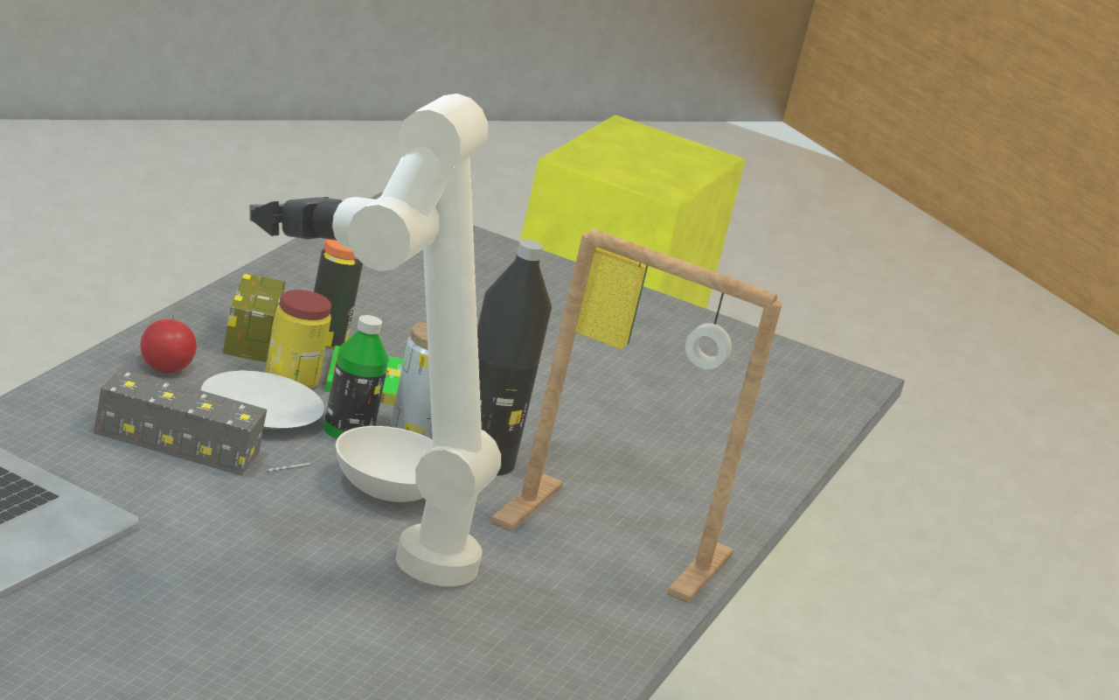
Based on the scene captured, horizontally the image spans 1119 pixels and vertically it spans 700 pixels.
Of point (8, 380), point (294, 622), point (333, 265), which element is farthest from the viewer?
point (8, 380)

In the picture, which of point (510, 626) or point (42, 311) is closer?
point (510, 626)

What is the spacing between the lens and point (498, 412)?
10.361 ft

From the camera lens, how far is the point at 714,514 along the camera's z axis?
119.12 inches

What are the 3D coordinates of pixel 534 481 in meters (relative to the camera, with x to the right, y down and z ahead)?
(-0.032, 0.167, 3.116)

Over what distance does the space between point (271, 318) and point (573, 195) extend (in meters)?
1.451

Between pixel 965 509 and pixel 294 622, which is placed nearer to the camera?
pixel 294 622

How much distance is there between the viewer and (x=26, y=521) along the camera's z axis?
280.9 centimetres

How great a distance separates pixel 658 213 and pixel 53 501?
1.992 meters

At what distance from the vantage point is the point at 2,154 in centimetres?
615.8

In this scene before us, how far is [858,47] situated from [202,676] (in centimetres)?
524.5

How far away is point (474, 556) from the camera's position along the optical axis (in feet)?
9.558

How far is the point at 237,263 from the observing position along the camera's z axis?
5.846m

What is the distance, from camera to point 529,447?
10.820 ft

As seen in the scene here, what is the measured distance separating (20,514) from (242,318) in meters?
0.597

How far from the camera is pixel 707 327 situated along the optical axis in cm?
294.7

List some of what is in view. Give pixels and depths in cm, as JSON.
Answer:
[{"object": "plate", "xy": [269, 395], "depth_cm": 326.1}, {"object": "box", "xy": [253, 317], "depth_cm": 333.6}]

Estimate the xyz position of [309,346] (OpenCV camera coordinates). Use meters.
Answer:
(-0.334, -0.005, 3.272)
